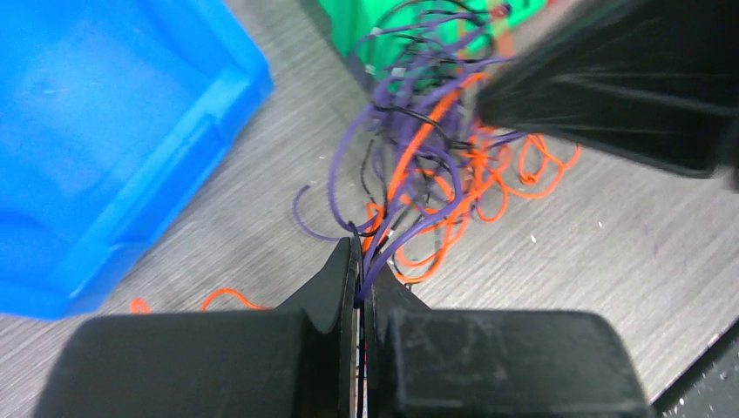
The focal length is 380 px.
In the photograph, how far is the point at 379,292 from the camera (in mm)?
96

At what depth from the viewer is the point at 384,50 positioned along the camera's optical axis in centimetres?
20.8

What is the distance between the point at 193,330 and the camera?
33 millimetres

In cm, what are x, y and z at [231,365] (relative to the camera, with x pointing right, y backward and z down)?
(-1.2, -3.1, 1.3)

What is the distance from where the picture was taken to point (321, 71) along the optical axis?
245 mm

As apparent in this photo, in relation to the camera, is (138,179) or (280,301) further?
(280,301)

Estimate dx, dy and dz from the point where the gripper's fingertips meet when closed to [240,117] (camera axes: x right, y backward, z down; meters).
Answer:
(-0.065, -0.050, -0.067)

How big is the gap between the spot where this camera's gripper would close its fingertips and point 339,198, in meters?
0.091

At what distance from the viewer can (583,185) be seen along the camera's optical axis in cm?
25.4

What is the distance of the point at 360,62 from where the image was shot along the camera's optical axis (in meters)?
0.248

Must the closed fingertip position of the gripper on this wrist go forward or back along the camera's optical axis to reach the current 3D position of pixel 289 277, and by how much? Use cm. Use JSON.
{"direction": "forward", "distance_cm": 7.6}

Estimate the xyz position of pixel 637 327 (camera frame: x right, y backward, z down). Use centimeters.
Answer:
(17.6, -24.4, 7.7)

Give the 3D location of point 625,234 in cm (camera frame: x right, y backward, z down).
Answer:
(17.3, -25.2, 1.7)

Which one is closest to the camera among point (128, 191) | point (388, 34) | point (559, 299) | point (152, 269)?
point (128, 191)

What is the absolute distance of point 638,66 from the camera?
0.112m

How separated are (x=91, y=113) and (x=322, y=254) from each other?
6.38 inches

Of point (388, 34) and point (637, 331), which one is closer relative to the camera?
point (388, 34)

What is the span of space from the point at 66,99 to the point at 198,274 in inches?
5.17

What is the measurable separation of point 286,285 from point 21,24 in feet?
0.733

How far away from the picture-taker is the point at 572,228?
249 millimetres

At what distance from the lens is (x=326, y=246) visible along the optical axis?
23.0cm

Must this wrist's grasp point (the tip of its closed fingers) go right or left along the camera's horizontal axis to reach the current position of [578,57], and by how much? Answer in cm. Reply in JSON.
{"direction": "right", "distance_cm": 6.9}

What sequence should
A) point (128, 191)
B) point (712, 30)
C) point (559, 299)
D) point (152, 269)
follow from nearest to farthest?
point (712, 30) → point (128, 191) → point (152, 269) → point (559, 299)

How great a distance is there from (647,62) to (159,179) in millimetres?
193

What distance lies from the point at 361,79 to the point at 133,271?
0.594ft

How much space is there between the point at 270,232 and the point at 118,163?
9.8cm

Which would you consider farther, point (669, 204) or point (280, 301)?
point (669, 204)
